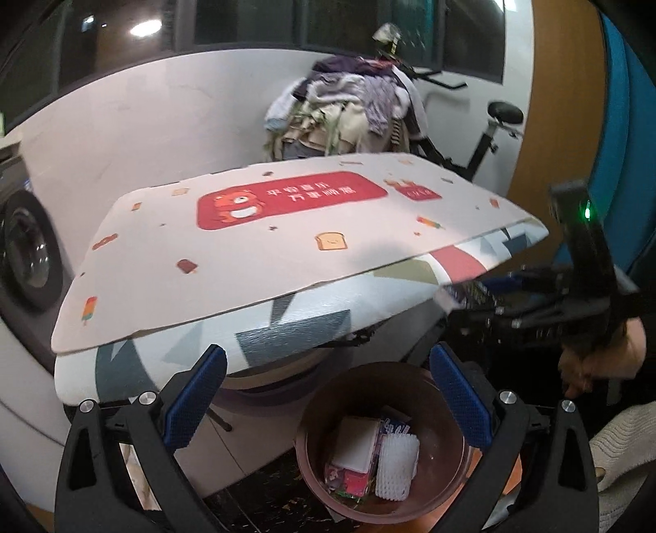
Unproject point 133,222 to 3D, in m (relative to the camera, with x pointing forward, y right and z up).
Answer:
(0.393, -0.389, 0.101)

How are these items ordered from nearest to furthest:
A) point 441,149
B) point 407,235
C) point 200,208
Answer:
point 407,235
point 200,208
point 441,149

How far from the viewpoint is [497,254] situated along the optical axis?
1.182ft

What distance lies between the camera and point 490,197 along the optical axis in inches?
21.73

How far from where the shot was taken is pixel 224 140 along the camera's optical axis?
1.088 metres

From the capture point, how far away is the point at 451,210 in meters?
0.461

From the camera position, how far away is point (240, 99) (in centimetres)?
100.6

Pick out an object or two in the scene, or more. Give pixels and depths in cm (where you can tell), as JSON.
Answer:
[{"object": "foam net", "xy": [397, 468]}, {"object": "cream printed mat", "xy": [266, 237], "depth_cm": 35.6}, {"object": "white card", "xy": [356, 443], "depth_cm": 38.3}, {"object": "exercise bike", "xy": [493, 122], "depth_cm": 88.9}]

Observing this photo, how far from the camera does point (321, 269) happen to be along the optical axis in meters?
0.305

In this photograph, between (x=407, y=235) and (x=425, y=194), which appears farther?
(x=425, y=194)

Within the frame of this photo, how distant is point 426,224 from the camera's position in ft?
1.331

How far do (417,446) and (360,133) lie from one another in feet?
3.396

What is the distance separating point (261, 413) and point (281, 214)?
20.42 inches

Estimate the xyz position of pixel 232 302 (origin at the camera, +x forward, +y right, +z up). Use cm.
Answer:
(25.9, -10.1, -3.2)

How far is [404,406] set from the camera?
1.398ft

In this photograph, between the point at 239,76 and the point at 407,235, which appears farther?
the point at 239,76

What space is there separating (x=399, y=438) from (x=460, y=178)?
702mm

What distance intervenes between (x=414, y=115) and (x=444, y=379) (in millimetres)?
1218
